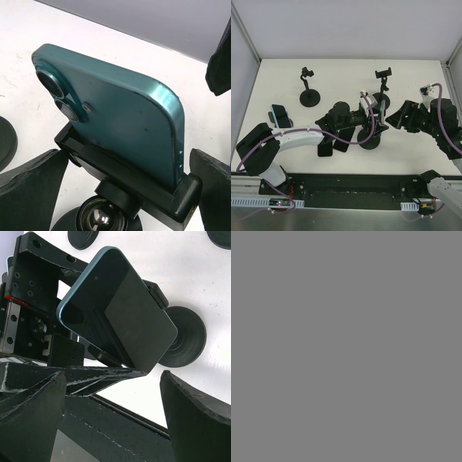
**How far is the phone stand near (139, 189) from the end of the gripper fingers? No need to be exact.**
Roughly 39 mm.

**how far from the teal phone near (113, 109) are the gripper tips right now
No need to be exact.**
Roughly 68 mm.

